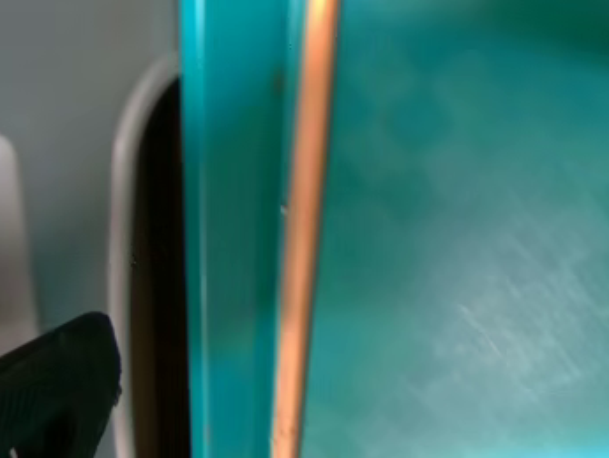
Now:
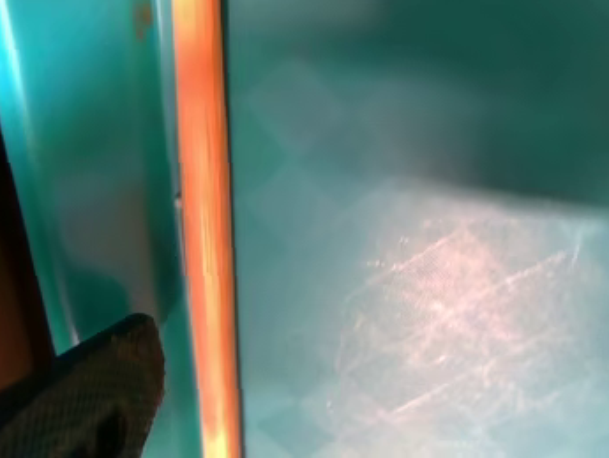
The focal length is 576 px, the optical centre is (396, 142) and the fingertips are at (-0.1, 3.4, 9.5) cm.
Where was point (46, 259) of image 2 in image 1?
[196, 231]
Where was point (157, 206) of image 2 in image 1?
[268, 217]
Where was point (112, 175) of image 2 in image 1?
[241, 186]
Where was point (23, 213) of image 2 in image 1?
[185, 205]
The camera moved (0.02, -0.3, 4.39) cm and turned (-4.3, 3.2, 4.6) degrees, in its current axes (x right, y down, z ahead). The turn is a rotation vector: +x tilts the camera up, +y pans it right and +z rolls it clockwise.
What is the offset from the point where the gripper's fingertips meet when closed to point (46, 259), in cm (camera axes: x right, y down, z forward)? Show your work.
Match in image 1: (196, 231)
Lens distortion: small
Corrected for the turn = (196, 231) rotated by (4.3, -3.2, -4.6) degrees = (168, 206)
Disparity in x = 168 - 46 = 122 px
Pixels from centre = 168 - 396 = -228 px
Depth = (focal length × move right - pixels from centre × move ahead) / disparity = (576 × 0.02 - (-228) × 4.39) / 122 = (11.52 - (-1000.92)) / 122 = 1012.44 / 122 = 8.3 cm
Right of the camera = (x - centre x) × depth / focal length = (46 - 396) × 8.3 / 576 = -5.0 cm
Down from the camera = (y - centre y) × depth / focal length = (259 - 142) × 8.3 / 576 = 1.7 cm
From the fingertips = (right, down, depth) - fingertips = (-5.0, 1.7, 8.3) - (-0.1, 3.4, 9.5) = (-4.9, -1.7, -1.2) cm
Between the fingers? no
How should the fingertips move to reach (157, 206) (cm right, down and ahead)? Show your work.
Match in image 1: (268, 217)
Lens distortion: small
Corrected for the turn = (268, 217) rotated by (4.3, -3.2, -4.6) degrees = (240, 185)
Disparity in x = 240 - 157 = 83 px
Pixels from centre = 240 - 396 = -156 px
Depth = (focal length × move right - pixels from centre × move ahead) / disparity = (576 × 0.02 - (-156) × 4.39) / 83 = (11.52 - (-684.84)) / 83 = 696.36 / 83 = 8.4 cm
Right of the camera = (x - centre x) × depth / focal length = (157 - 396) × 8.4 / 576 = -3.5 cm
Down from the camera = (y - centre y) × depth / focal length = (206 - 142) × 8.4 / 576 = 0.9 cm
From the fingertips = (right, down, depth) - fingertips = (-3.5, 0.9, 8.4) - (-0.1, 3.4, 9.5) = (-3.4, -2.5, -1.1) cm
Between the fingers? no
